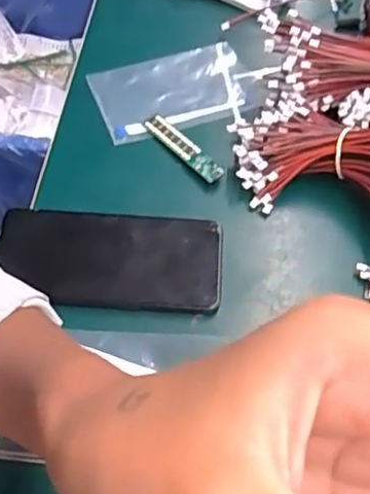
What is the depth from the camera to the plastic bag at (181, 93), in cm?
50.5
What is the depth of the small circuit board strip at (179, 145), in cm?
46.9
